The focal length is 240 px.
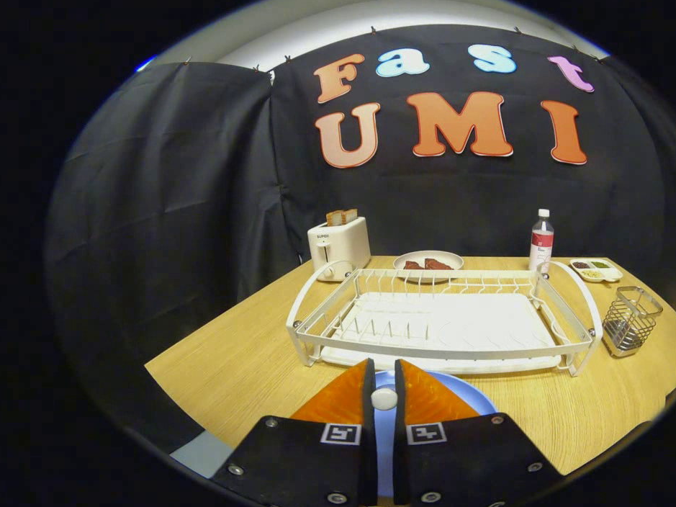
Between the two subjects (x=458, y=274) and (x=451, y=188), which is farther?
(x=451, y=188)

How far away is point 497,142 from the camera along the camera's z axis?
1.890ft

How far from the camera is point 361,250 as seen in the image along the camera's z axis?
682 mm

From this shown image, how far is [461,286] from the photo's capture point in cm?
48.1

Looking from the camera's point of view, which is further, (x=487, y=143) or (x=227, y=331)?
(x=487, y=143)

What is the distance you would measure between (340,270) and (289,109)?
925mm

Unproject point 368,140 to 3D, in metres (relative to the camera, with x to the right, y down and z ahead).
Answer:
(0.097, -0.501, 0.805)

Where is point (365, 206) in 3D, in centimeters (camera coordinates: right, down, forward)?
(10.2, -21.3, 90.5)

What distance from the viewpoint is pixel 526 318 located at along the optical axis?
0.972 ft

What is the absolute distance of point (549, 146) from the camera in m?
0.472

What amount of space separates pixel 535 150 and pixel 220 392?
108.4cm

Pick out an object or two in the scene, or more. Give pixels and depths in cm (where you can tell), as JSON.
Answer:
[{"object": "spoon", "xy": [384, 398]}, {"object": "light blue plate", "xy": [454, 384], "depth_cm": 20.5}, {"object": "white wire dish rack", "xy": [440, 324]}, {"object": "bottle", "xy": [541, 241], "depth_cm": 41.5}, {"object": "white toaster", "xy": [340, 244], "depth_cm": 58.9}, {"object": "wire mesh basket", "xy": [631, 320]}]

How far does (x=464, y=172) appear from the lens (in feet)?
2.216

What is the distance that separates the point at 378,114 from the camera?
2.459 ft

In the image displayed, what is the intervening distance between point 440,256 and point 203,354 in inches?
27.38

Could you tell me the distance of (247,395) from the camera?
0.259m

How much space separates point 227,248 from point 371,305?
66.0 cm

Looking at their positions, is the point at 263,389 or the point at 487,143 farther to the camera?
the point at 487,143
